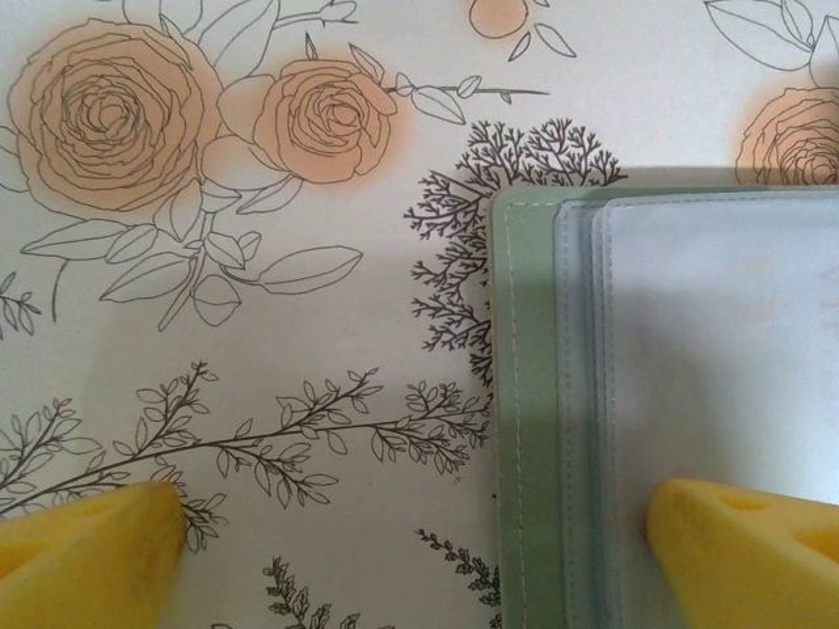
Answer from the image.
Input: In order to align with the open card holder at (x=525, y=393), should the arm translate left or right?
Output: Right
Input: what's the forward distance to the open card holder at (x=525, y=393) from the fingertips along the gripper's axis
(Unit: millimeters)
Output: 7 millimeters
